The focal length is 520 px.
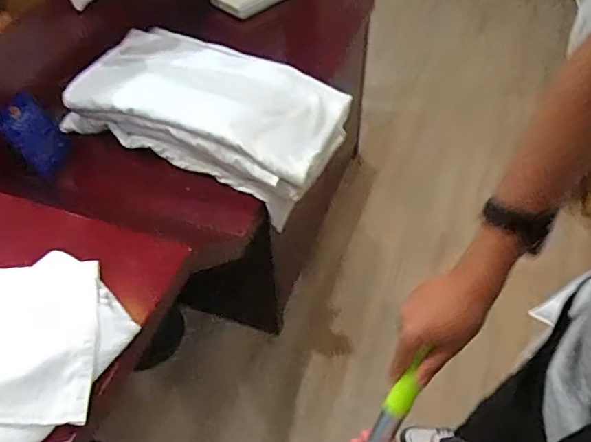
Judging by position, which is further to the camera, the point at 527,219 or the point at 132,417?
the point at 132,417

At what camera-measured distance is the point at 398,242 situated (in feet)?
5.658

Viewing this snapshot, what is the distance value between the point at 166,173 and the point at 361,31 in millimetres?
888

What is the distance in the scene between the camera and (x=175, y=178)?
1.057 m

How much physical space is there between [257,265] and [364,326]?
1.297 ft

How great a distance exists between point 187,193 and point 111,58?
37.9cm

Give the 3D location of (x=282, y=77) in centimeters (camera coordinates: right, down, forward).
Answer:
(-3.1, -33.6, 121.8)

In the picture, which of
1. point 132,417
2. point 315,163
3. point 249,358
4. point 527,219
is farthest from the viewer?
point 249,358

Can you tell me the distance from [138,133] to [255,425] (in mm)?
810

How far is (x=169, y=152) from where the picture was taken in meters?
1.065

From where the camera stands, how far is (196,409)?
136.4 centimetres

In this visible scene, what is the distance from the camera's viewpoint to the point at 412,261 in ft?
5.606

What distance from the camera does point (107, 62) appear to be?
1136mm

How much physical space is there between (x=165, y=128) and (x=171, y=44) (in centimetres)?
29.8

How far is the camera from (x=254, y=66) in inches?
47.64

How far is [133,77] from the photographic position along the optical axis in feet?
3.644

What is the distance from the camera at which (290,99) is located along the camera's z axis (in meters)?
1.127

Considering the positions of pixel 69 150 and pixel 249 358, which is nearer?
pixel 69 150

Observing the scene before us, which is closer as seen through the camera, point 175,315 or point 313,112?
point 313,112

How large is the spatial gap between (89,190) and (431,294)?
30.11 inches

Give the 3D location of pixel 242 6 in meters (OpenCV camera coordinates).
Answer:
(-0.151, -0.617, 1.500)

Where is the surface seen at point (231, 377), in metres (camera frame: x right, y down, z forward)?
(-0.175, 0.431, 1.439)

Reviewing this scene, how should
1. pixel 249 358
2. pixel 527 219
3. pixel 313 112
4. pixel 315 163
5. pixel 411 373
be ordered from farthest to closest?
pixel 249 358
pixel 313 112
pixel 315 163
pixel 411 373
pixel 527 219
